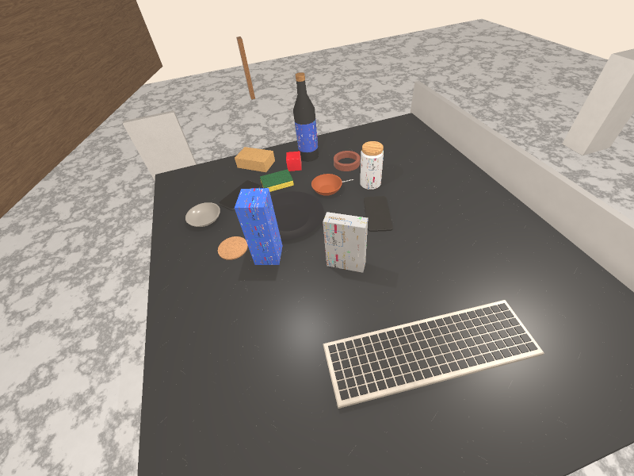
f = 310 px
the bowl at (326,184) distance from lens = 108.2 centimeters
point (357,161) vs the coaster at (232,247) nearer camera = The coaster at (232,247)
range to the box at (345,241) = 75.2 centimeters
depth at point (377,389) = 61.2 centimeters
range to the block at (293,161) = 113.0 centimeters
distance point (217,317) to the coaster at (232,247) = 22.3 centimeters
